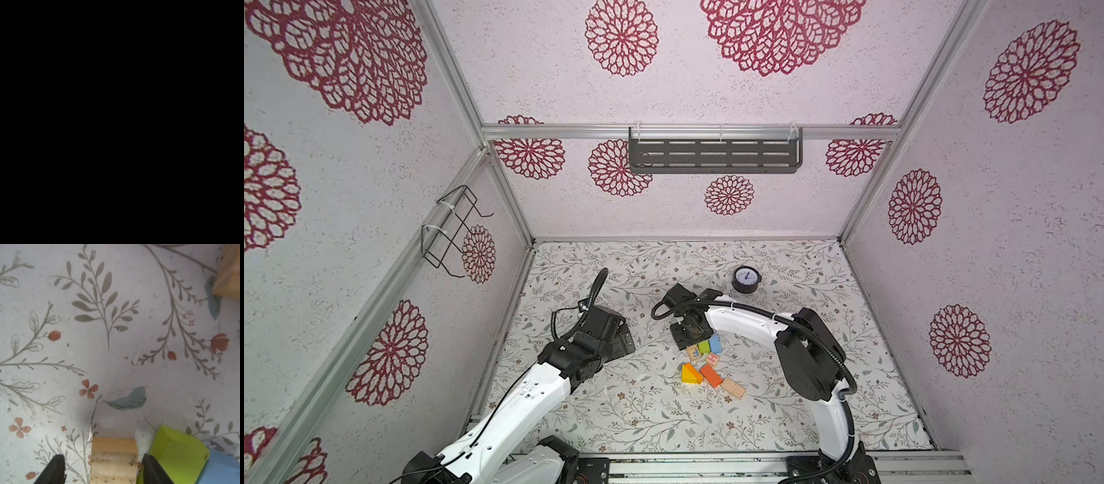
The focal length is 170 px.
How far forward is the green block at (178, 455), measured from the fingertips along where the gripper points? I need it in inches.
0.3 inches
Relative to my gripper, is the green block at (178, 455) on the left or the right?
Right
